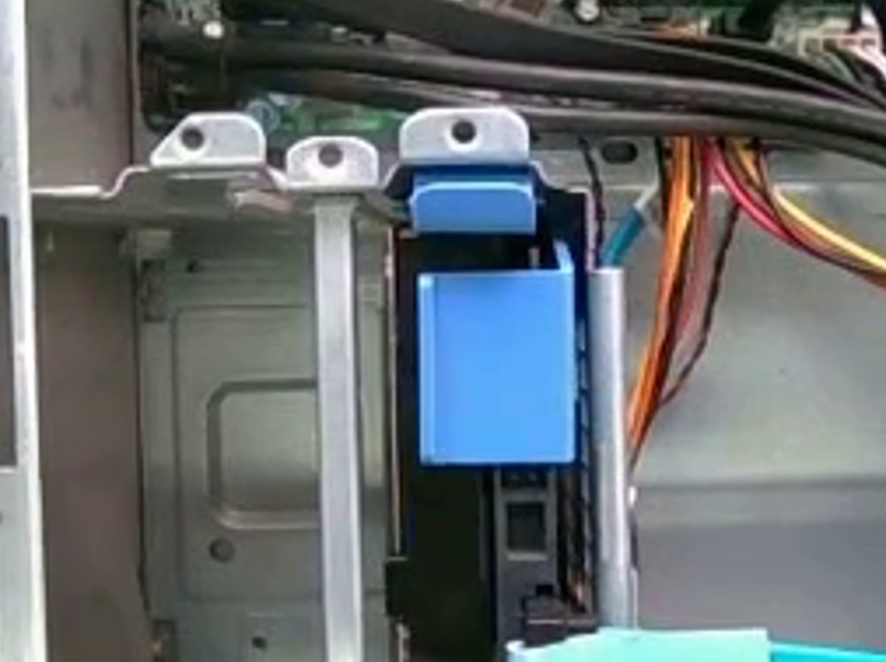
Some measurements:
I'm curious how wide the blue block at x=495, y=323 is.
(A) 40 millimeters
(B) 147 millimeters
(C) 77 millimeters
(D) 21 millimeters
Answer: (D) 21 millimeters
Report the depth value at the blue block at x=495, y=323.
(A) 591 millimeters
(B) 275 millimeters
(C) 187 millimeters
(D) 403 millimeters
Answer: (C) 187 millimeters
